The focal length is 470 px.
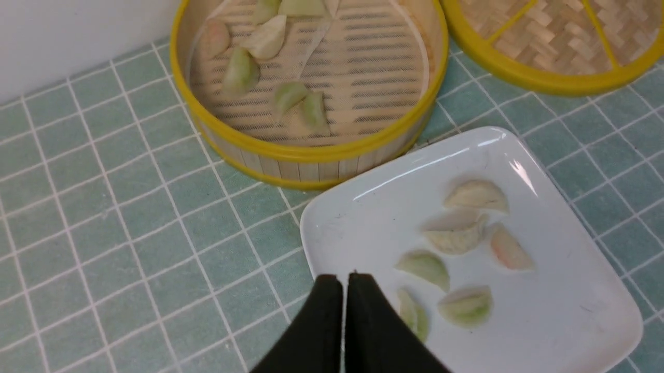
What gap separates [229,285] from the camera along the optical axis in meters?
0.413

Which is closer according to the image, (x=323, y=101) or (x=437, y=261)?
(x=437, y=261)

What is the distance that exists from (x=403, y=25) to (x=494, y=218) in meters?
0.225

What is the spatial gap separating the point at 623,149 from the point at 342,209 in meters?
0.295

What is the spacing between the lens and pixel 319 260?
410mm

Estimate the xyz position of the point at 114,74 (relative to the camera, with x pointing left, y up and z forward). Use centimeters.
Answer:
(23.4, 12.6, 50.0)

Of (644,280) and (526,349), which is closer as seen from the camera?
(526,349)

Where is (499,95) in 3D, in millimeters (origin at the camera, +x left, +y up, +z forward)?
(-176, 104, 499)

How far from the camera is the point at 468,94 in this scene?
499 mm

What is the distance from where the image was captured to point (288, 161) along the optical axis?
0.402 m

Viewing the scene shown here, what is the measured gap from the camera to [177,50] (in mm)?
428

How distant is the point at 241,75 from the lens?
44.8 centimetres

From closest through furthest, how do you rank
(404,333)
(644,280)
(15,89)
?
(404,333) < (644,280) < (15,89)

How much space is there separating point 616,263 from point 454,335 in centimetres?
16.9

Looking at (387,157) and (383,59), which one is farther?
(383,59)

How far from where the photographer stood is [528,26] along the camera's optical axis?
0.507 meters

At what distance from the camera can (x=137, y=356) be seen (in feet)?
1.273

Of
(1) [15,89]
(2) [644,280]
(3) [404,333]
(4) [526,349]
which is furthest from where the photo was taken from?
(1) [15,89]

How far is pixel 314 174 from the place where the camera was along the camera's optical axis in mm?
423

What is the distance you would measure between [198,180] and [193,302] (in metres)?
0.117

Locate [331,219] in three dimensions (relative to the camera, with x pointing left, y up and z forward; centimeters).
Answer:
(0.3, -2.5, 42.8)

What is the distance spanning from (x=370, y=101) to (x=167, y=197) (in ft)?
0.709
